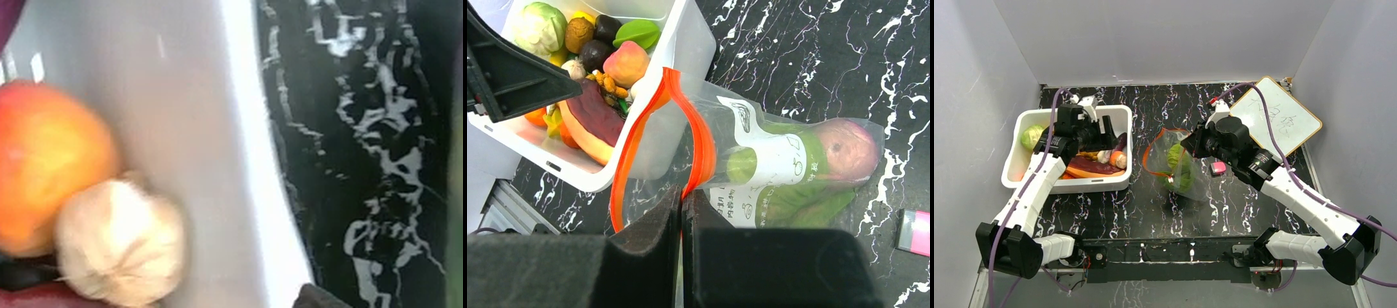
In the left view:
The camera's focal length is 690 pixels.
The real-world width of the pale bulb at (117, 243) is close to 5 centimetres.
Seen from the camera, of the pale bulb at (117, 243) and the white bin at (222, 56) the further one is the pale bulb.
